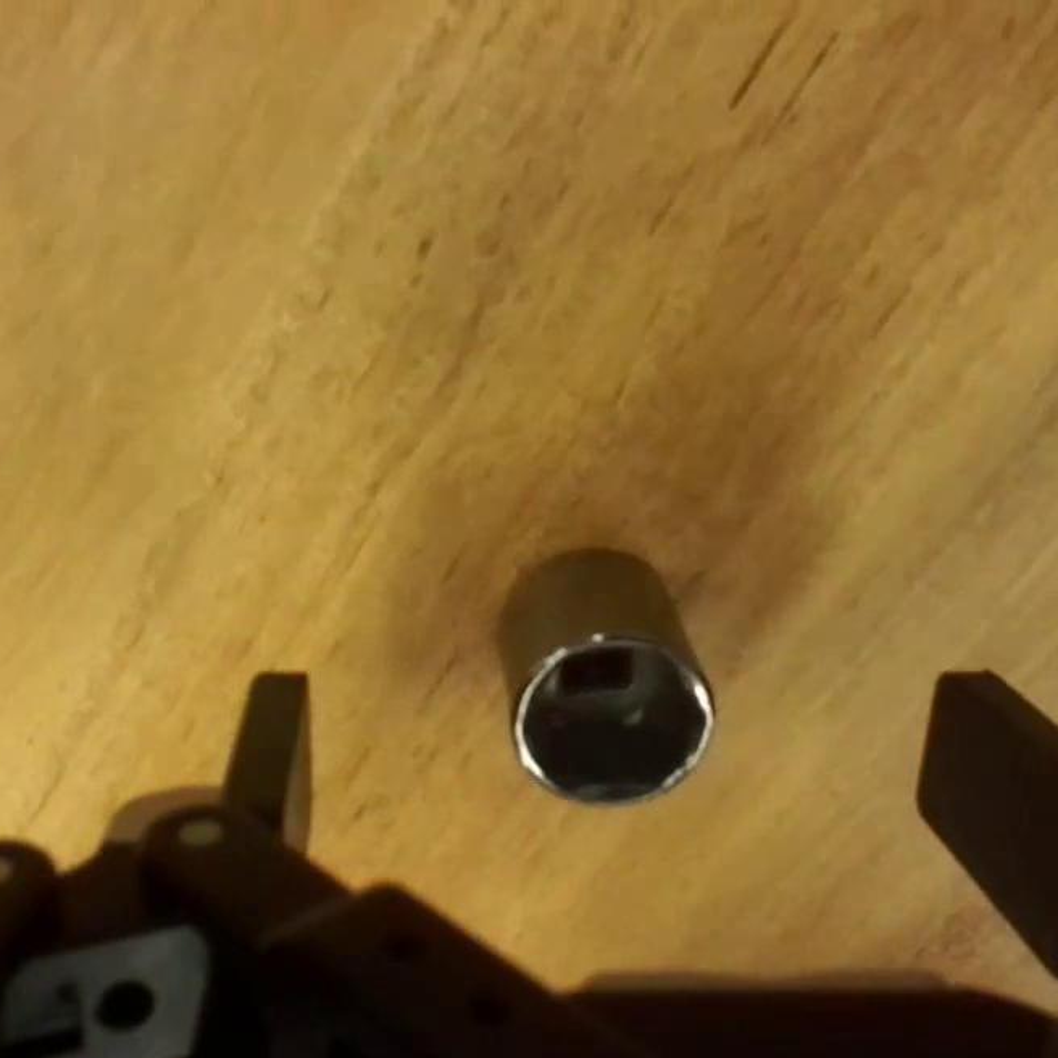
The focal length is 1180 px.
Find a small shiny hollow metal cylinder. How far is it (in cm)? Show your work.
Pixel: (610, 691)
Opposite edges: (587, 548), (625, 802)
Size in pixels = √((625 - 587)² + (802 - 548)²) = 257 px
Actual size ≈ 3.7 cm
Distance from the camera = focal length · actual size / size in pixels = 1180 · 3.7 / 257 = 17.0 cm
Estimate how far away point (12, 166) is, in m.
0.154
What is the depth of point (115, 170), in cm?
15.4
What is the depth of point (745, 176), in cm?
15.3
